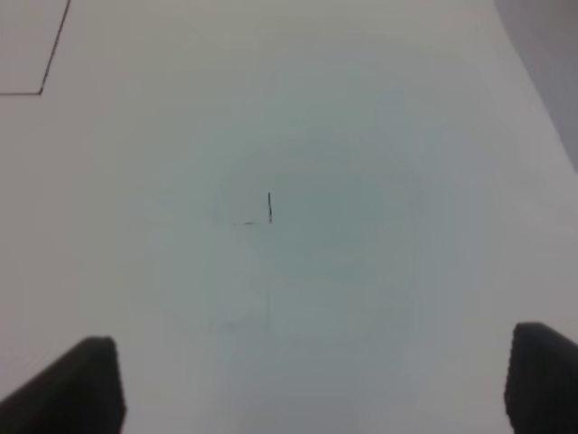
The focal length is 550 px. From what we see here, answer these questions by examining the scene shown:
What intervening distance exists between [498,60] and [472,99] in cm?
8.2

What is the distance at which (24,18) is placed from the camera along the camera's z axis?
1.872 ft

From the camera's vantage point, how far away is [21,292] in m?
0.38

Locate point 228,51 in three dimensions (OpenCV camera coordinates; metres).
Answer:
(-0.064, -0.170, 0.569)

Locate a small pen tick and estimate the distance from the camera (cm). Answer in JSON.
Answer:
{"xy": [269, 206], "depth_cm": 45.0}

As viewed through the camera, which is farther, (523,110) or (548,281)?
(523,110)

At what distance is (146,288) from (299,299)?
0.11 m

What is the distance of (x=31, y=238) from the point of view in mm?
409

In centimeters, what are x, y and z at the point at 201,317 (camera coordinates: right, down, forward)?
(-6.2, 7.0, 38.4)

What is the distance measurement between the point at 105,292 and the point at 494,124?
38.9 centimetres

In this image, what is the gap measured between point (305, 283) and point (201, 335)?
0.09 m

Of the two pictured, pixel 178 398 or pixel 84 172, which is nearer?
pixel 178 398

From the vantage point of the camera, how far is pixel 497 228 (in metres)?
0.46

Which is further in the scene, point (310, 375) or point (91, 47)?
point (91, 47)

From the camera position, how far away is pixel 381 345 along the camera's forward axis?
38.5 cm

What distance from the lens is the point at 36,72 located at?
0.52m

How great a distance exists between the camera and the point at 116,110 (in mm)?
500

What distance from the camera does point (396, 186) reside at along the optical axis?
47.7 centimetres
